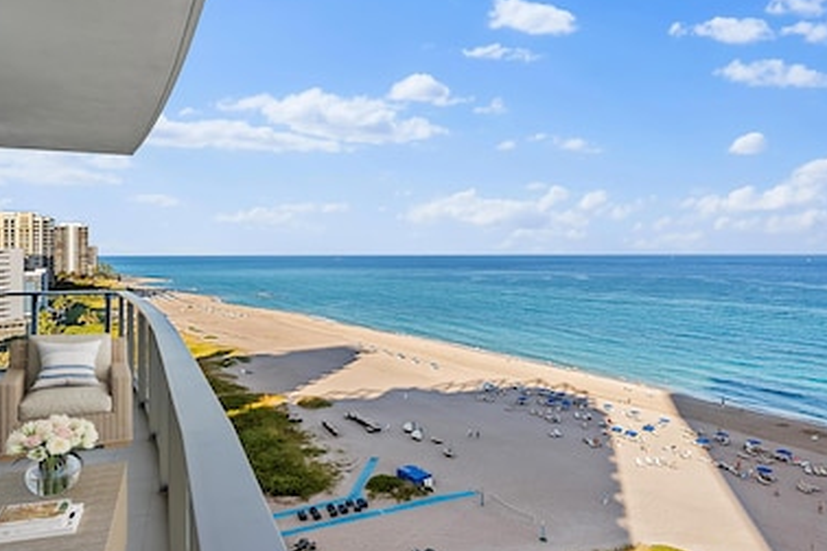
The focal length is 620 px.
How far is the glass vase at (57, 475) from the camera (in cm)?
239.3
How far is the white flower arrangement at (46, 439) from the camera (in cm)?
236.7
